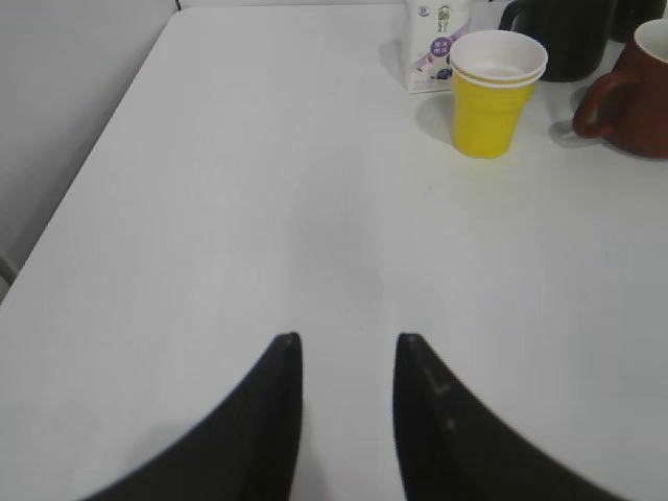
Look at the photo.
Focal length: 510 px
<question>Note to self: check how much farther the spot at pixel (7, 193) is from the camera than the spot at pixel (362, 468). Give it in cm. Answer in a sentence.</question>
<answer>It's 14.4 centimetres farther away.</answer>
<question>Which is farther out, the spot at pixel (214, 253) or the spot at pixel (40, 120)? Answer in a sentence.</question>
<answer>The spot at pixel (40, 120) is the farther one.</answer>
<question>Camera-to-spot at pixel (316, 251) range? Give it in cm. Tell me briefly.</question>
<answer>Depth: 37.7 centimetres.</answer>
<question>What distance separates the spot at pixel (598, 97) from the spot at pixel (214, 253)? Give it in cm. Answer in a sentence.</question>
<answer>It's about 31.3 centimetres.</answer>
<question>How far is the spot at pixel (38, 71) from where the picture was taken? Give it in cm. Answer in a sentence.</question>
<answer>The depth is 44.1 centimetres.</answer>
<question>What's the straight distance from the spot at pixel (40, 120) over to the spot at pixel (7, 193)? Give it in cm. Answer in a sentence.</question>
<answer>That's roughly 7.2 centimetres.</answer>
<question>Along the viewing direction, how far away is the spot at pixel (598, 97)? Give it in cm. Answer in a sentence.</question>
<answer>I'd say 39.4 centimetres.</answer>
